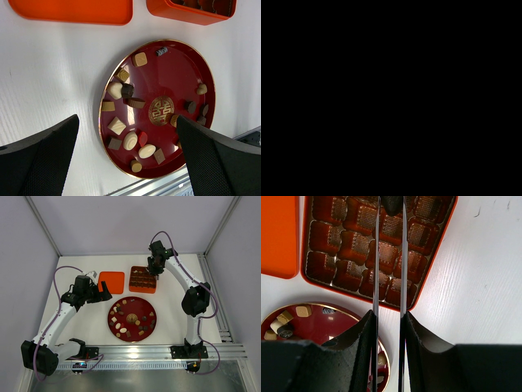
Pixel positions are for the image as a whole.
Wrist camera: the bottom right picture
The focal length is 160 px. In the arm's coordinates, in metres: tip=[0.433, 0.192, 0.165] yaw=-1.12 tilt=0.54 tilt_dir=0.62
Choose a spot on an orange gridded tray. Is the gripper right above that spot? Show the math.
Orange gridded tray: at (438, 240)
Where the gripper would land: (397, 283)
Offset right in the picture ≈ 0.054 m
Offset up in the picture ≈ 0.064 m
Picture right, in the arm's axes = (cos(yaw), sin(yaw)) = (cos(-1.12), sin(-1.12)) = (0.436, -0.900)
Picture up, in the arm's axes = (-sin(yaw), cos(yaw)) = (0.900, 0.436)
Move = offset right · picture right + offset up · picture up = 0.054 · (0.436, -0.900) + 0.064 · (0.900, 0.436) = (0.081, -0.021) m
New position = tip + move = (0.433, 0.192) + (0.081, -0.021) = (0.514, 0.171) m
Distance to move = √(0.081² + (-0.021)²) = 0.084 m
Lined up (within 0.02 m)? 0.084 ≥ 0.02, so no
